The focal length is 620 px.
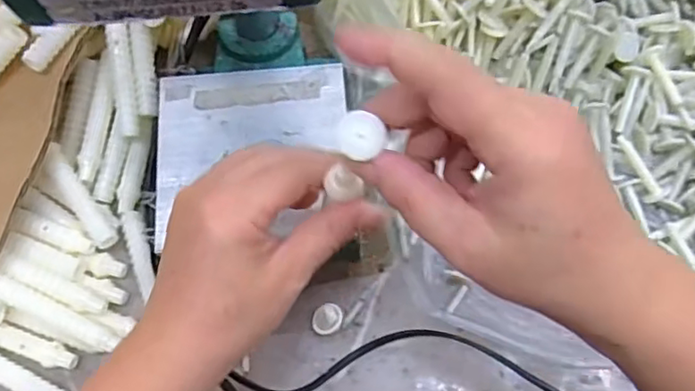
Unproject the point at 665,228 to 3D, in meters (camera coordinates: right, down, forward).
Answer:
(0.204, 0.021, 0.396)

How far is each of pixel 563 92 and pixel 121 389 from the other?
329 millimetres

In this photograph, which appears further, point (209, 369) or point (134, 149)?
point (134, 149)

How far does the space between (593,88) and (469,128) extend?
0.27 metres

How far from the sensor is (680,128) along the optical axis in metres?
0.40

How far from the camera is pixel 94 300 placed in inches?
14.93

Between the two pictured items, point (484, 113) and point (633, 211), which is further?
point (633, 211)

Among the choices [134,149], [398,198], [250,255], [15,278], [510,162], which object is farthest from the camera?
[134,149]

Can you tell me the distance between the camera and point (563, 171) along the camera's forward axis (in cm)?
19.7

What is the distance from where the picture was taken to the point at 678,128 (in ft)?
1.31

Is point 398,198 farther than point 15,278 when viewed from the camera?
No

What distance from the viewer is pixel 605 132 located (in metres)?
0.41

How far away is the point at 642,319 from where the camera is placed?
8.35 inches

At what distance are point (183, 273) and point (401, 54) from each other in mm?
129

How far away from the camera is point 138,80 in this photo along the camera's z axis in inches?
16.47

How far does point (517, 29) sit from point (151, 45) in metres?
0.25

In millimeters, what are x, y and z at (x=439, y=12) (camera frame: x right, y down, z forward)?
(64, -126, 426)

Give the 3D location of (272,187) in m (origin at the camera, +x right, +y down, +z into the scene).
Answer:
(-0.031, -0.004, 0.259)

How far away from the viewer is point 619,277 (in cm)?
21.2

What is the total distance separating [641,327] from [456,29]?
0.871ft

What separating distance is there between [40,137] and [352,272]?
0.21 metres

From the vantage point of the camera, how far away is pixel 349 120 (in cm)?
22.8

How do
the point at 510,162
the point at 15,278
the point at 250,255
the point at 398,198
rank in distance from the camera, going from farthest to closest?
the point at 15,278, the point at 250,255, the point at 398,198, the point at 510,162
